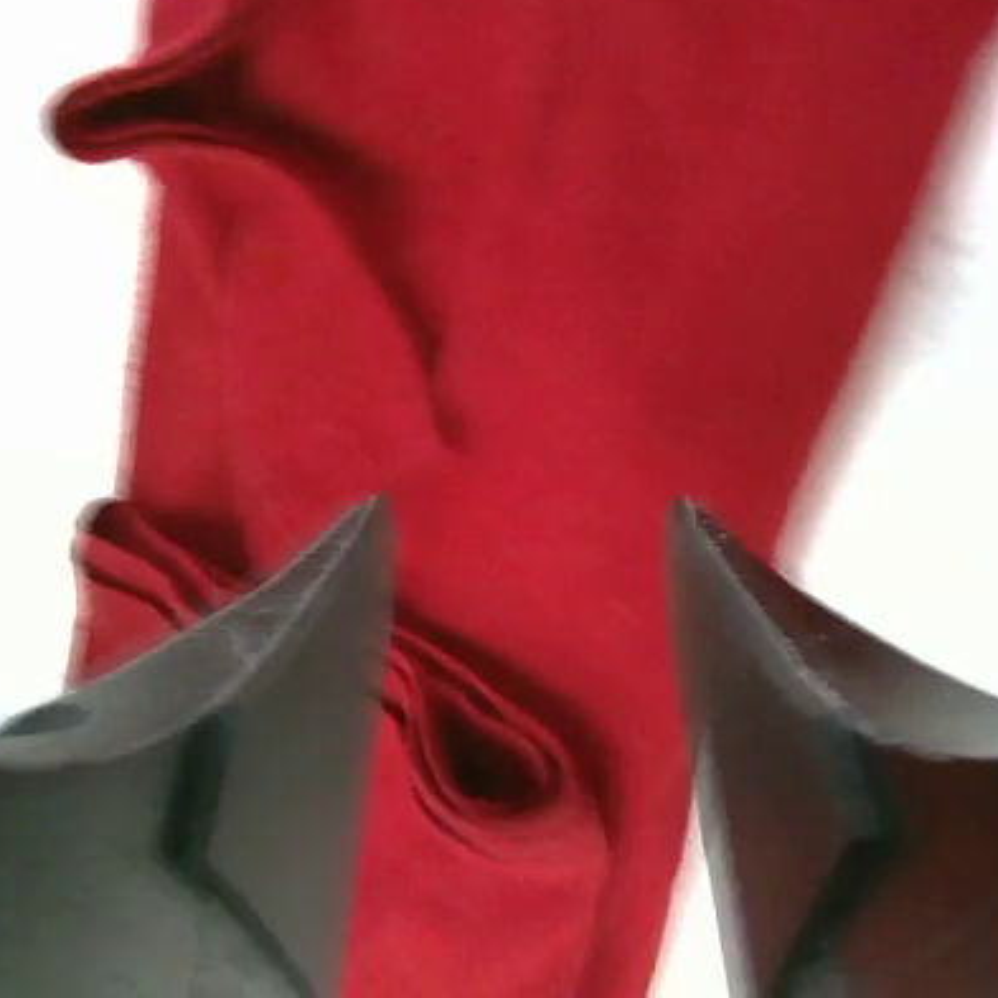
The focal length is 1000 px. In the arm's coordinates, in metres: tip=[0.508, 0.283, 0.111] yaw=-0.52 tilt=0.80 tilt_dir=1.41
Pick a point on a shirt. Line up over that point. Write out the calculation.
Shirt: pixel (595, 161)
Going straight down, the gripper lands at: (655, 434)
Gap right in the image ~ -0.014 m
Gap up in the image ~ 0.061 m
Image right, in the arm's axes = (cos(yaw), sin(yaw)) = (cos(-0.52), sin(-0.52)) = (0.868, -0.497)
Image up, in the arm's axes = (-sin(yaw), cos(yaw)) = (0.497, 0.868)
Move = gap right * image right + gap up * image up = -0.014 * (0.868, -0.497) + 0.061 * (0.497, 0.868) = (0.018, 0.060) m
Goal = tip + move = (0.508, 0.283) + (0.018, 0.060) = (0.526, 0.343) m
Distance to move = sqrt(0.018**2 + 0.060**2) = 0.063 m
Lined up before the move (within 0.02 m)? 0.063 >= 0.02, so no
